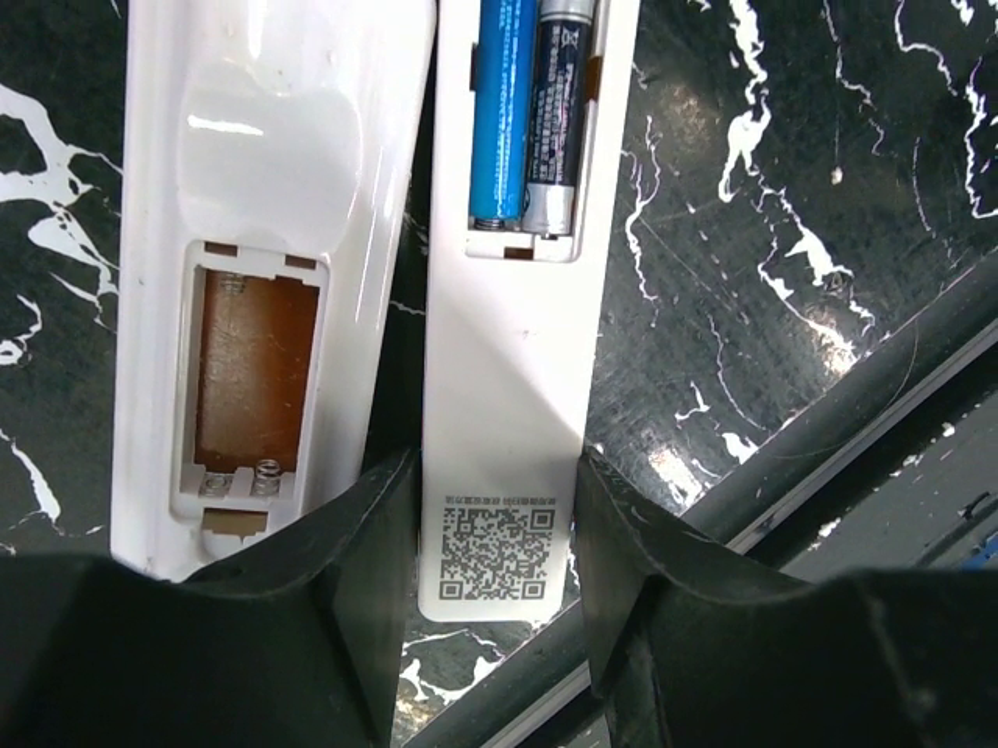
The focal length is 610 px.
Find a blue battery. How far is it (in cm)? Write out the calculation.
Location: (504, 61)
Endpoints: (475, 112), (529, 115)
Size in pixels = sqrt((529 - 475)**2 + (115 - 112)**2) = 54 px
Actual size ~ 1.0 cm
Depth = focal length * actual size / size in pixels = 610 * 1.0 / 54 = 11.3 cm
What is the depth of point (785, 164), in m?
0.15
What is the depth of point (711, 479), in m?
0.18
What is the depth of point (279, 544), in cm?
8.4
